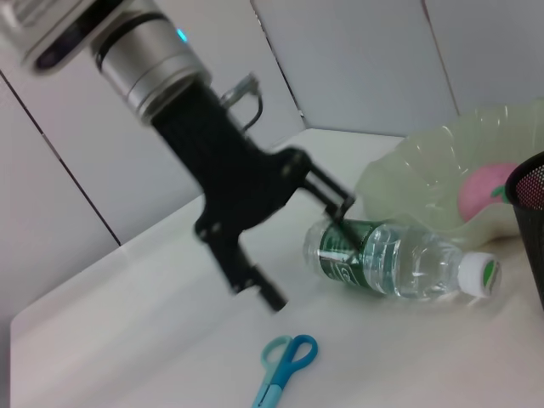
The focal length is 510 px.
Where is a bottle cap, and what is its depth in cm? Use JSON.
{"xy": [478, 276], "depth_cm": 36.7}
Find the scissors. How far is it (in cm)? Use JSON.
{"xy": [280, 370], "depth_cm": 42.1}
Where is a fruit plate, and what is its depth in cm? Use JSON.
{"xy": [409, 187], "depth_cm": 55.4}
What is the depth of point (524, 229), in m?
0.312
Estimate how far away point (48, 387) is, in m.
0.575
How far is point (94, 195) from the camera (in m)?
0.855
